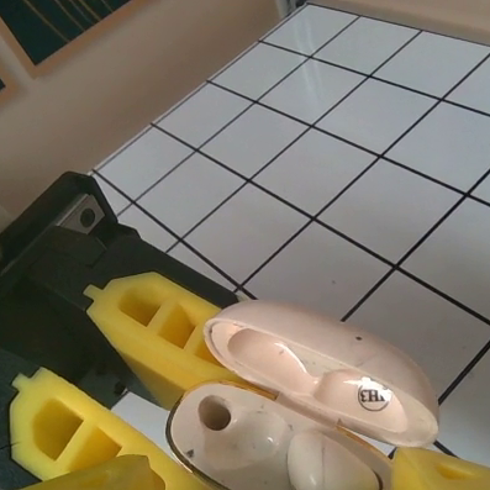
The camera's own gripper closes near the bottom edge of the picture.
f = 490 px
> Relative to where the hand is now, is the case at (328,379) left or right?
Right
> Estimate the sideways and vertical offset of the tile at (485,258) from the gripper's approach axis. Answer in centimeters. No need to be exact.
Right: 18cm and down: 8cm
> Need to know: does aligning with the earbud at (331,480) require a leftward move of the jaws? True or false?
False
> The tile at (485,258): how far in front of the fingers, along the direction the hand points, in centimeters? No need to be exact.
31cm
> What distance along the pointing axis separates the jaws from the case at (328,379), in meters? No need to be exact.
0.02m
